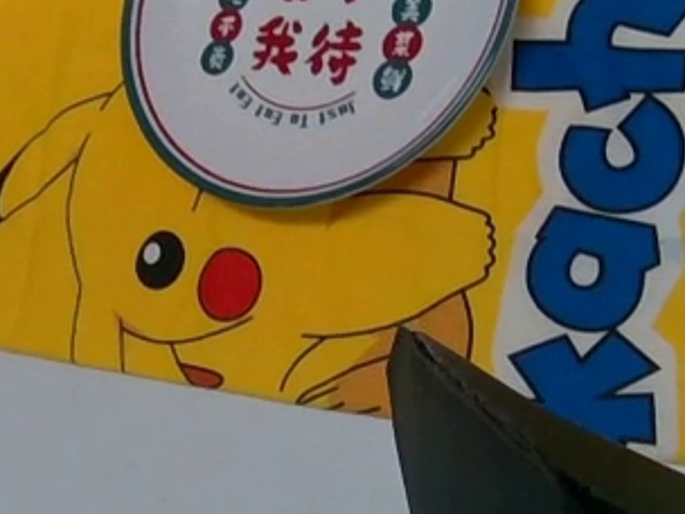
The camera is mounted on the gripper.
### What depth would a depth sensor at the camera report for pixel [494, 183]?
379 mm.

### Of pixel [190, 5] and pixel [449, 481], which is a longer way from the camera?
Pixel [190, 5].

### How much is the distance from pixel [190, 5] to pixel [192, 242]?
123 mm.

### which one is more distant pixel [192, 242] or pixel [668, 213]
Pixel [192, 242].

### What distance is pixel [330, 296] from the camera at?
401 mm.

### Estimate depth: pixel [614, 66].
366 mm.

